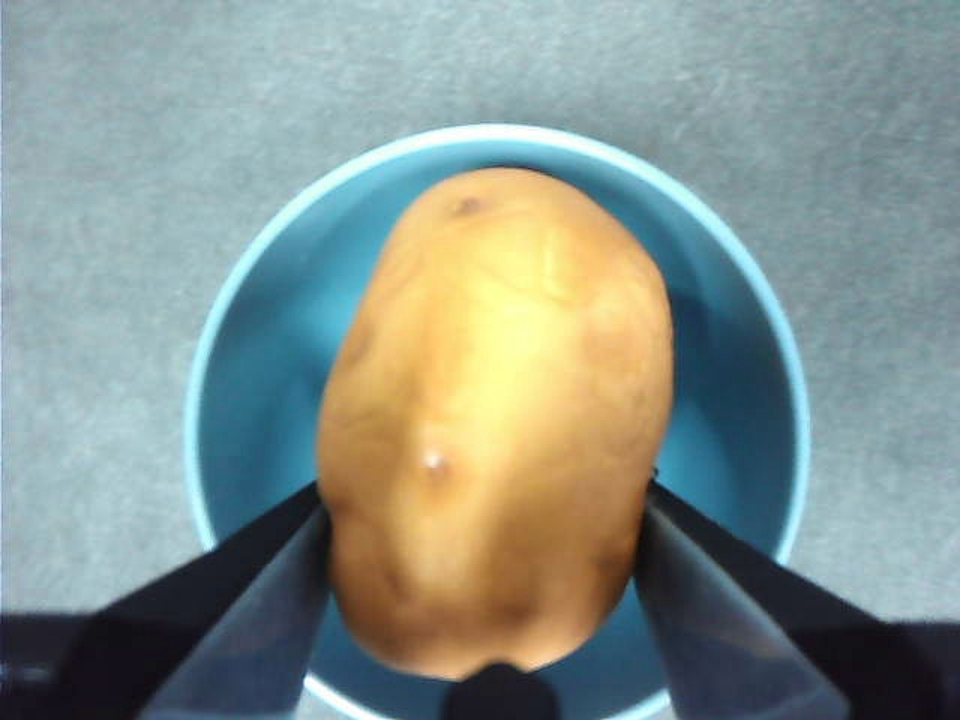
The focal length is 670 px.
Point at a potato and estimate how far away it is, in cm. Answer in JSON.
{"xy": [495, 420], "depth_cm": 9.1}
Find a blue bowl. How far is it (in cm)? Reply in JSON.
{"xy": [255, 345], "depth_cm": 14.8}
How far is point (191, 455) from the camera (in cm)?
13.4
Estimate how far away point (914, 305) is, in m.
0.178
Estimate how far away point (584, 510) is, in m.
0.097
